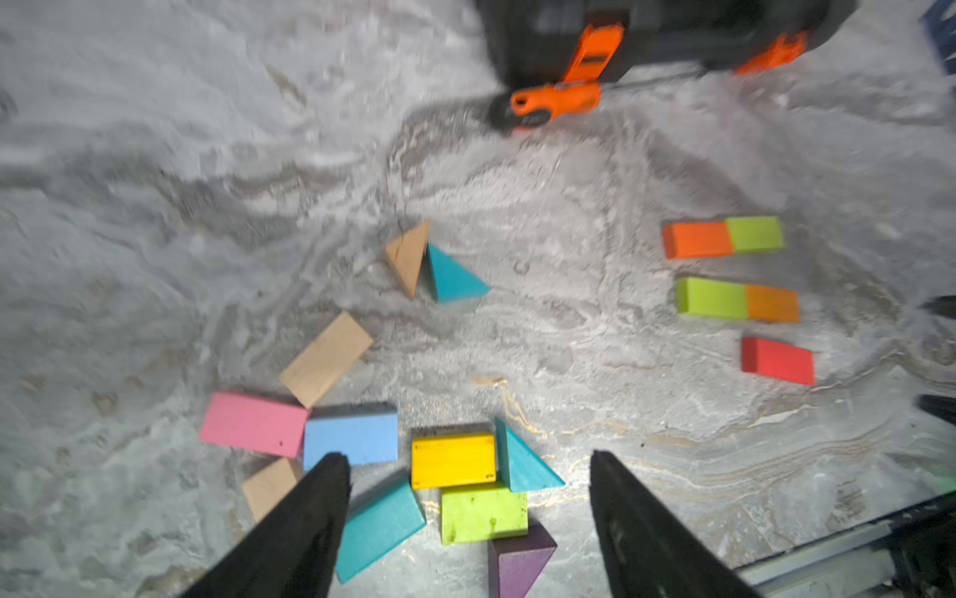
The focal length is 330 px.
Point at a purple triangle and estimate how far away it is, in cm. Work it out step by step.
Pixel: (517, 564)
Opposite edges: (489, 562), (547, 561)
Apparent size = √((547 − 489)² + (562 − 561)²) = 58 px
Actual size ≈ 3.8 cm
Depth = focal length × actual size ÷ apparent size = 330 × 3.8 ÷ 58 = 21.6 cm
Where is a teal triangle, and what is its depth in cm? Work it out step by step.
Pixel: (522, 464)
Opposite edges: (500, 480), (532, 449)
Apparent size = √((532 − 500)² + (480 − 449)²) = 45 px
Actual size ≈ 3.1 cm
Depth = focal length × actual size ÷ apparent size = 330 × 3.1 ÷ 45 = 22.7 cm
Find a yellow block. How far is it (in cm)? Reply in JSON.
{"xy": [452, 461], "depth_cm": 23.4}
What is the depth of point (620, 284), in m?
0.298
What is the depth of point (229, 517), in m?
0.220
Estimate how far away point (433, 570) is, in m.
0.233
